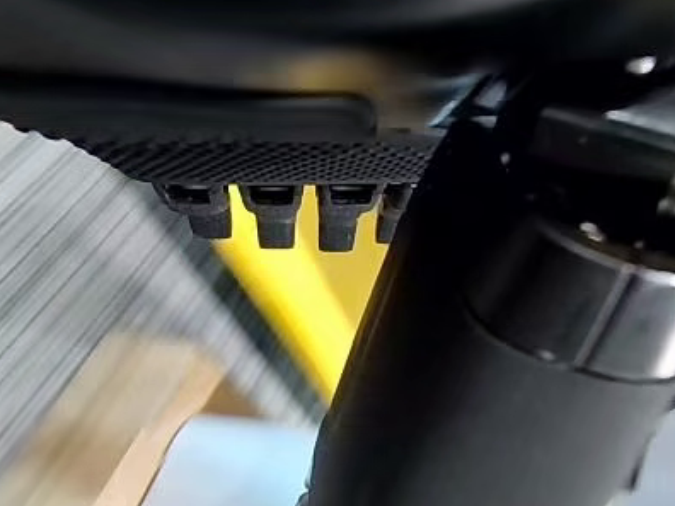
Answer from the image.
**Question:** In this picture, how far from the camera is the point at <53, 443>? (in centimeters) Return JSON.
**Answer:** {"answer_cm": 62.5}

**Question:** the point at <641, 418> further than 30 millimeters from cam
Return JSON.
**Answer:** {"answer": true}

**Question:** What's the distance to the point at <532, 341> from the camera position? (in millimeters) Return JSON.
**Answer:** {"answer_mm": 64}

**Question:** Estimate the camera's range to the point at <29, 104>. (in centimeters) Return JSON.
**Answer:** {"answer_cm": 6.4}

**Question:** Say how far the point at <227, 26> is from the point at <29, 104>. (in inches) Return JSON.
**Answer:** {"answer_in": 1.2}

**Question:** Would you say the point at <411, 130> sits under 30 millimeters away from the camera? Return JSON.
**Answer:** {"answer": false}

